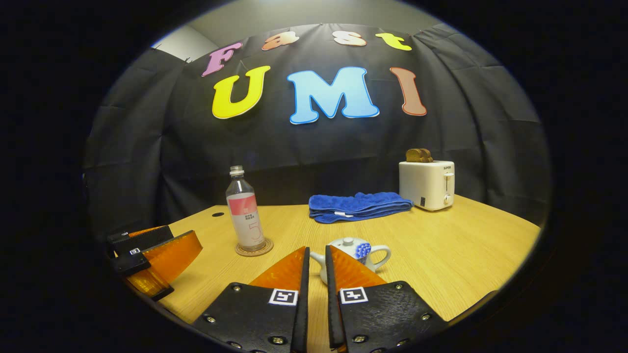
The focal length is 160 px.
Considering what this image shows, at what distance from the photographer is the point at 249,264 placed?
9.22 inches

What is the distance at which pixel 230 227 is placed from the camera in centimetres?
42.6

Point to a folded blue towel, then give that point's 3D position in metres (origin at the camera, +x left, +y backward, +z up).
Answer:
(357,206), at (-0.138, -0.482, -0.091)

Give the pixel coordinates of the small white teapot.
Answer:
[355,251]

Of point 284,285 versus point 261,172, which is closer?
point 284,285

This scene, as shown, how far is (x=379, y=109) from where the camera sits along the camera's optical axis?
578mm

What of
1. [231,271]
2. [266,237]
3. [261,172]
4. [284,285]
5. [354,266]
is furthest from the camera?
[261,172]

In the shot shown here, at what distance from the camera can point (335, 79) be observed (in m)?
0.57

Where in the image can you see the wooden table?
(466, 254)

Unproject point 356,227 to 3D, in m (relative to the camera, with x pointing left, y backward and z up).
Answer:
(-0.110, -0.383, -0.138)

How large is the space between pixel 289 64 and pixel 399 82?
1.838 ft

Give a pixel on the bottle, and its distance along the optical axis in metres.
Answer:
(244, 211), 0.274 metres

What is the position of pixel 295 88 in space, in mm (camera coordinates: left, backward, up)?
(86, -592, 474)

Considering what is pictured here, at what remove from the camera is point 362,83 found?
0.57m

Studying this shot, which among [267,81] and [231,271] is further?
[267,81]

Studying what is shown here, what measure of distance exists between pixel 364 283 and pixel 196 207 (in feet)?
3.04

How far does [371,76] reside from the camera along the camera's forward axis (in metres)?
0.56

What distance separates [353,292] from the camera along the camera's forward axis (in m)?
0.06

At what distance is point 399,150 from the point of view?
0.60m

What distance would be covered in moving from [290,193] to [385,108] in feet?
1.97

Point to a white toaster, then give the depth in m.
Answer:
[426,186], 0.396 m

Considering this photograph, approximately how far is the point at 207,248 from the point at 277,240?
0.18 m
